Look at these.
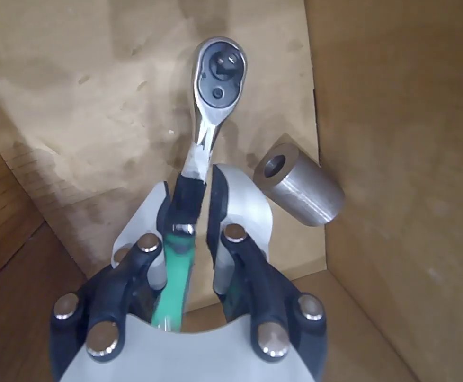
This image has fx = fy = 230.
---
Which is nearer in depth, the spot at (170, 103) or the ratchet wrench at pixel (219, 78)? The ratchet wrench at pixel (219, 78) is closest.
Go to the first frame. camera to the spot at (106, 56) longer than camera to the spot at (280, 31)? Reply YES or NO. NO
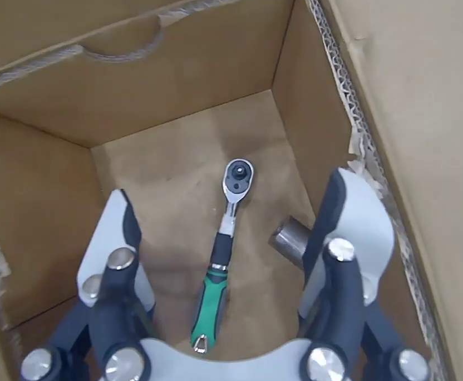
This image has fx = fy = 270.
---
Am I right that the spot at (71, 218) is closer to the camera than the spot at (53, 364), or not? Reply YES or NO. NO
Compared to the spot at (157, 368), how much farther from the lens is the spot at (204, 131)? Roughly 24 cm farther from the camera.
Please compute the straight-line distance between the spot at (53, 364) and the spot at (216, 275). It comes to 21 cm.
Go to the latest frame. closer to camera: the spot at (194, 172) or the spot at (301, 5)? Should be the spot at (301, 5).
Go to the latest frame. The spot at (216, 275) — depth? The spot at (216, 275) sits about 27 cm away.
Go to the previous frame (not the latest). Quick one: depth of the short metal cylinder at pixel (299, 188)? The short metal cylinder at pixel (299, 188) sits about 16 cm away.
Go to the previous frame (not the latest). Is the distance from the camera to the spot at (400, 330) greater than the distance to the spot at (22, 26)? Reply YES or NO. YES
